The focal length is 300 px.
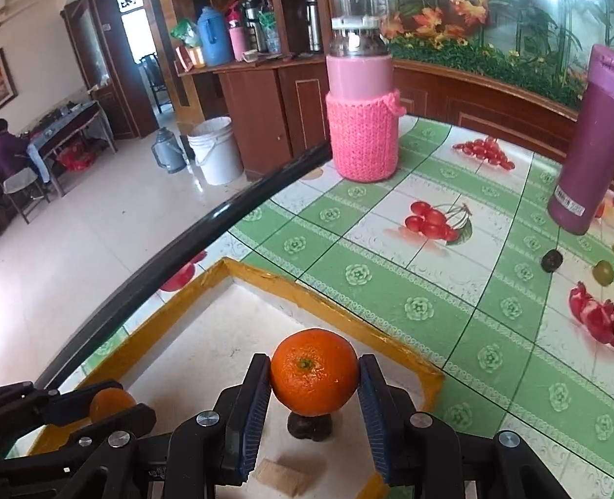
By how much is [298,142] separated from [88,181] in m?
2.512

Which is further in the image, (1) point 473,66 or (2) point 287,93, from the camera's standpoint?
(2) point 287,93

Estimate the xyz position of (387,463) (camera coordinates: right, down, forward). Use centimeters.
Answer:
(2.0, 5.3, 5.9)

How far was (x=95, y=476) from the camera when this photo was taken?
4.3 cm

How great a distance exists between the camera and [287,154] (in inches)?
56.57

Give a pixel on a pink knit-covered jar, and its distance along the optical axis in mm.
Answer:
(362, 119), 278 mm

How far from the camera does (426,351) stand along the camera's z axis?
18.9 cm

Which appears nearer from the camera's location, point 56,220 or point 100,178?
point 56,220

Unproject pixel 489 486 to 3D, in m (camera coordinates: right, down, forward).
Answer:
(0.048, 0.059, 0.048)

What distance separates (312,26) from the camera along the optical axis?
110.6 cm

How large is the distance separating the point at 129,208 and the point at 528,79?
2.361 m

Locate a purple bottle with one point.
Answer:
(595, 139)

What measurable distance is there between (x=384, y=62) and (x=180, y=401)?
33.5 centimetres

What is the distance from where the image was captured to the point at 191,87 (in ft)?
5.420

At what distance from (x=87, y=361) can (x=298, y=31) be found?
1.466m

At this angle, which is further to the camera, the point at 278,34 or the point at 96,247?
the point at 96,247

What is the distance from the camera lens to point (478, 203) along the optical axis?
29.4 cm

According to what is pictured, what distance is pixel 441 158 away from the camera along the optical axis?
365 millimetres

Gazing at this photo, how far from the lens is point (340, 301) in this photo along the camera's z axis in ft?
0.746
